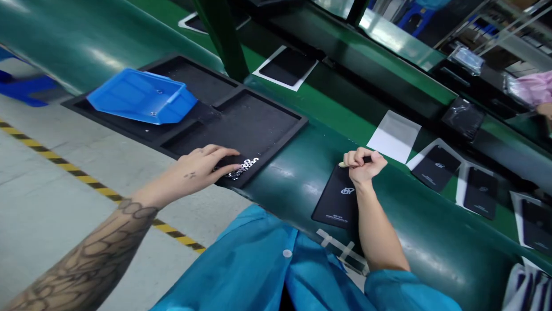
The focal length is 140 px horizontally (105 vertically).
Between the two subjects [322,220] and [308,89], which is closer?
[322,220]

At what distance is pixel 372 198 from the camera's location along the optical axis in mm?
261

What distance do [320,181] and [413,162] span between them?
33.9 cm

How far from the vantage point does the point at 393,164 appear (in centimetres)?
35.1

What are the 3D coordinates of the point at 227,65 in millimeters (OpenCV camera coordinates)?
(-116, -304, 404)

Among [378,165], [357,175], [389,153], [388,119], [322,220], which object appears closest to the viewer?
[378,165]

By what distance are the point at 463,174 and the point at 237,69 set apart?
864mm

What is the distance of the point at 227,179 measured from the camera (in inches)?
14.47

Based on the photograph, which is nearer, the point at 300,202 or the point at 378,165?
the point at 378,165

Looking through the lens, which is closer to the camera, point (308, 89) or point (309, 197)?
point (309, 197)

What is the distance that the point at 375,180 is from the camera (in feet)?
1.18

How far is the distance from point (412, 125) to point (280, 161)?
51.6 cm

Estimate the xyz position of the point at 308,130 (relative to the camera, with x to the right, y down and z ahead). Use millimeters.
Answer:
(95, -97, 403)

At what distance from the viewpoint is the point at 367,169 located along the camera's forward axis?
9.18 inches

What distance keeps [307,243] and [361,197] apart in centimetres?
21.3

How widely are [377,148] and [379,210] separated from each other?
253 millimetres

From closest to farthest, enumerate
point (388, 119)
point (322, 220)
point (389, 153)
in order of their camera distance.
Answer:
point (322, 220)
point (389, 153)
point (388, 119)

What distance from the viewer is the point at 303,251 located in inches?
12.64

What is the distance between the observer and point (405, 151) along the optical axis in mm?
374

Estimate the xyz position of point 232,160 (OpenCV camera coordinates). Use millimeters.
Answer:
(-103, 17, 394)

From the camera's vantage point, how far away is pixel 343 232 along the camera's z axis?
0.32 metres

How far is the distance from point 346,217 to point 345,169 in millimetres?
164

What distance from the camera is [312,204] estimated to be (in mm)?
350
